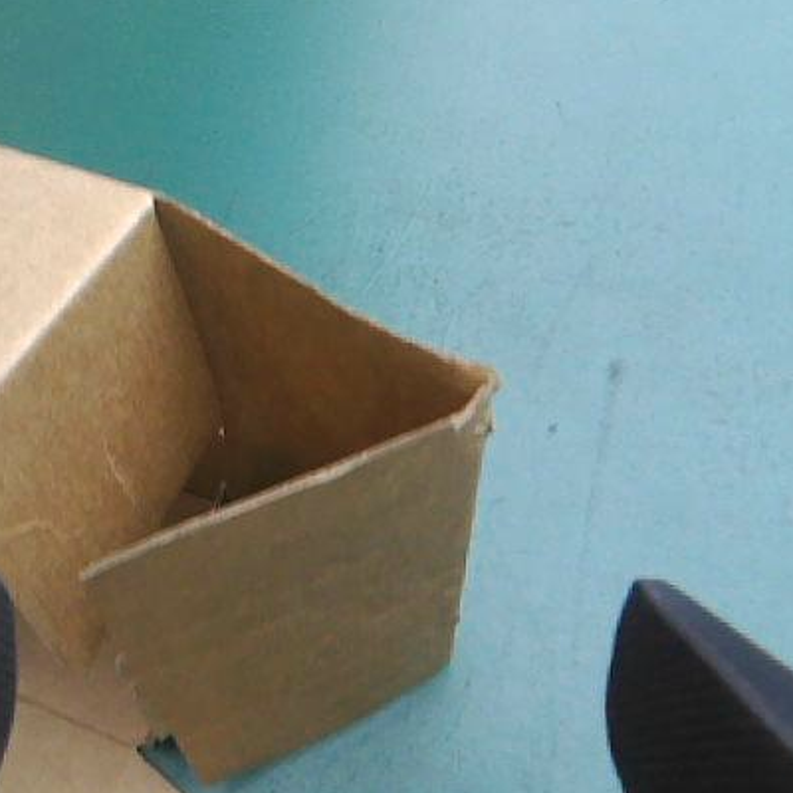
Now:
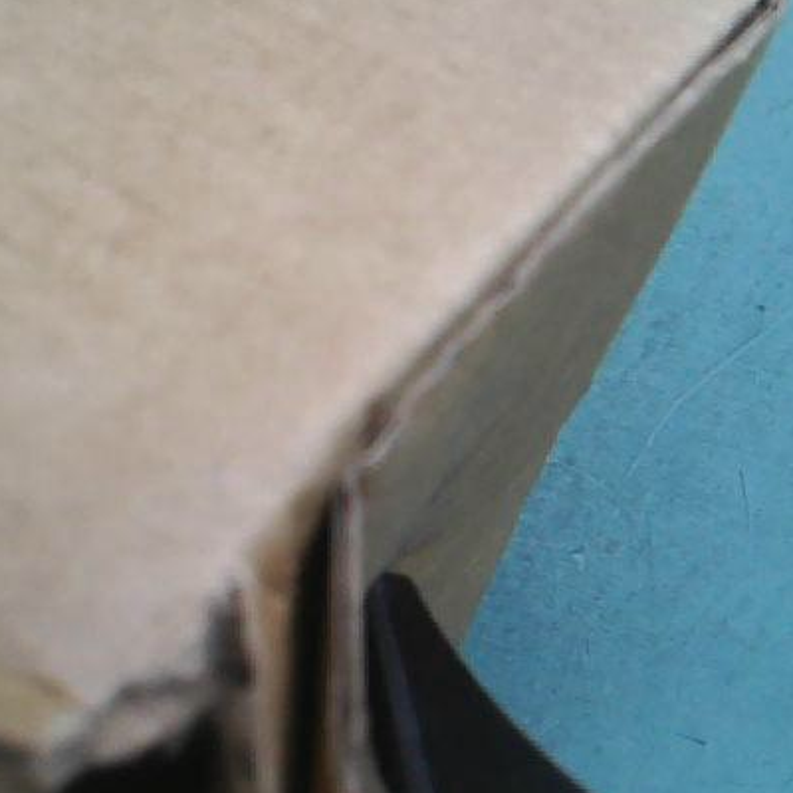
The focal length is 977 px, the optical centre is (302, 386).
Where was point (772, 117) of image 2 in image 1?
[337, 153]
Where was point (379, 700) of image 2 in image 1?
on the gripper
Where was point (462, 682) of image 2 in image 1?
on the gripper
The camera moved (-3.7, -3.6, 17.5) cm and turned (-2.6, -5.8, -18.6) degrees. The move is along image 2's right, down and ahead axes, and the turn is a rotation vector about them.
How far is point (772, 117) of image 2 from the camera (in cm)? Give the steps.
In image 1: (337, 153)
Lens distortion: small
Without the rotation = (337, 153) rotated by (2.6, 5.8, 18.6) degrees = (518, 143)
Parallax in x = 518 - 772 = -254 px
Pixels from centre = 518 - 302 = 216 px
Depth = (focal length × move right - pixels from centre × move ahead) / parallax = (977 × (-3.7) - 216 × 17.5) / (-254) = (-3614.9 - 3780) / (-254) = -7394.9 / (-254) = 29.1 cm
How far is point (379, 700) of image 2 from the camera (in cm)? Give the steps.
In image 1: it moves with the camera, so can't triangulate
Estimated depth ≈ 9.0 cm
